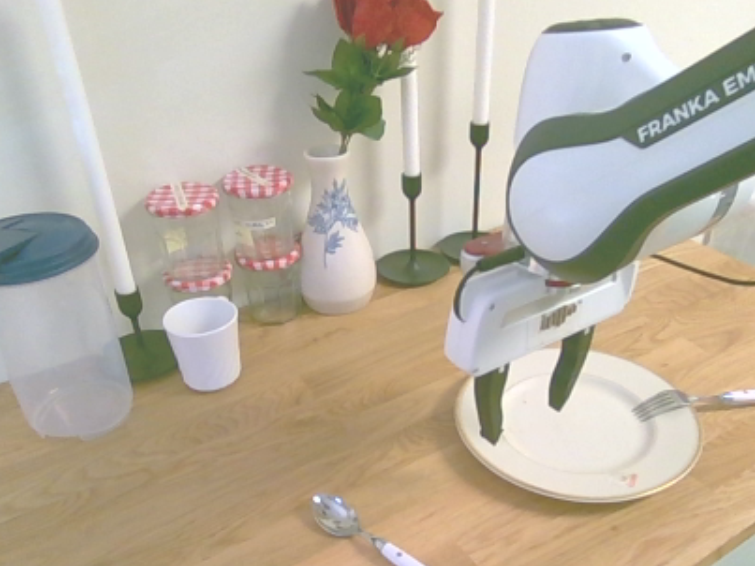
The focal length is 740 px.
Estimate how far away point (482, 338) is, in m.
0.57
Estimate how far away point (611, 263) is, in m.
0.42
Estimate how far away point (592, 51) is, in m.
0.48
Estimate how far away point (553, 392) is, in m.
0.71
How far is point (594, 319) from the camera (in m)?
0.66
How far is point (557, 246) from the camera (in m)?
0.43
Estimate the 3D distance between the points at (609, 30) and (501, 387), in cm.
28.0
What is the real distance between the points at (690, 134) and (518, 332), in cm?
24.9
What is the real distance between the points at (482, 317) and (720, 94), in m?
0.24
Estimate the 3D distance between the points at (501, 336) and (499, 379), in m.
0.05
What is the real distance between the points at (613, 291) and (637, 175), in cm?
27.4
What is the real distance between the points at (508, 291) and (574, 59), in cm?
16.5
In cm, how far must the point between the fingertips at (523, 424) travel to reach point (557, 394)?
4.5
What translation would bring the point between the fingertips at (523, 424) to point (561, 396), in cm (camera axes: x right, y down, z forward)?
3.7, -2.7, 0.5
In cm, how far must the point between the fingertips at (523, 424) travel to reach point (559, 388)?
4.9
